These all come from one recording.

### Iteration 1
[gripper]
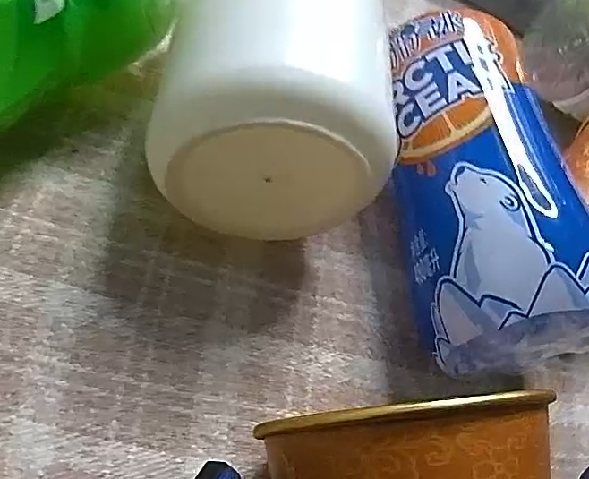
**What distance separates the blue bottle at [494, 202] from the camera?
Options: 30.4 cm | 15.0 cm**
15.0 cm


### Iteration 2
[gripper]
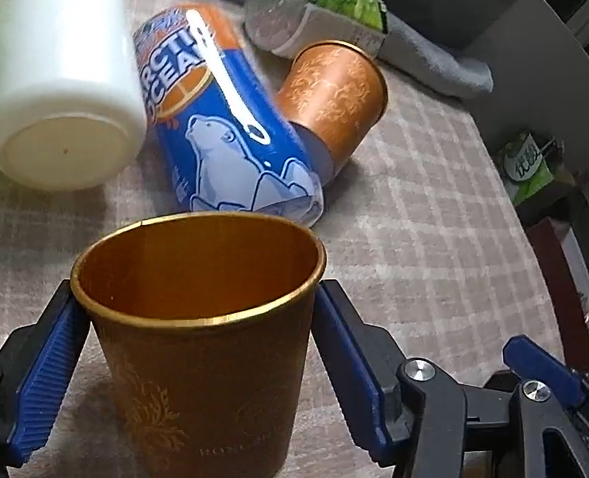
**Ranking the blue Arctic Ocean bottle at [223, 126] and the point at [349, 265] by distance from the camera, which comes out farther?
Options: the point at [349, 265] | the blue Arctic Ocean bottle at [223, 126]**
the point at [349, 265]

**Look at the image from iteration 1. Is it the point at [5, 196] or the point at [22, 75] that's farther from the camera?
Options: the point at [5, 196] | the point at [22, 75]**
the point at [5, 196]

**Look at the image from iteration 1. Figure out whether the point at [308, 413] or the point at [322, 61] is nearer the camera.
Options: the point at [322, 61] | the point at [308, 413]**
the point at [322, 61]

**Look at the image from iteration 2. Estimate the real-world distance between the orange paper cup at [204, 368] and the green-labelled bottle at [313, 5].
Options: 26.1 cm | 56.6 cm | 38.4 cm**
26.1 cm

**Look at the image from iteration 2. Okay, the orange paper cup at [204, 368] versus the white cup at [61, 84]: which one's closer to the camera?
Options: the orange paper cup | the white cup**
the orange paper cup

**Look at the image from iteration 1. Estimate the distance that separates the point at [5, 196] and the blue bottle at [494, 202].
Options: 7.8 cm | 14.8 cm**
14.8 cm

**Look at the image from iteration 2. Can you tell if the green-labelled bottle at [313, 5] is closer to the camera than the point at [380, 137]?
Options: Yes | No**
Yes

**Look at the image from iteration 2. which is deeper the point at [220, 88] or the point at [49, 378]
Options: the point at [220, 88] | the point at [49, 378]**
the point at [220, 88]

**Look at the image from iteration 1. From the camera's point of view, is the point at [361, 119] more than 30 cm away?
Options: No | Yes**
No

